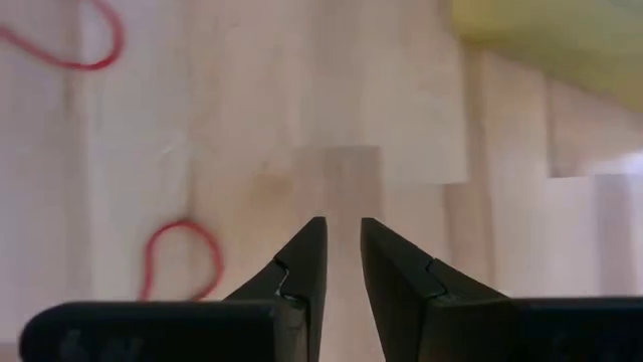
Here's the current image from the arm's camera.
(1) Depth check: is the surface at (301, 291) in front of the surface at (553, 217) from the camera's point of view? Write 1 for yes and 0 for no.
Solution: 1
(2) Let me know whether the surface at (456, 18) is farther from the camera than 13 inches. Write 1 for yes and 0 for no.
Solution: 0
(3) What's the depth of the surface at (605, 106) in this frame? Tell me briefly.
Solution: 6.6 inches.
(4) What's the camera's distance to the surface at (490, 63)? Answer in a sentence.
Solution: That's 6.4 inches.
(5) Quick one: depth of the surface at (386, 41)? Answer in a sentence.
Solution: Its depth is about 6.2 inches.
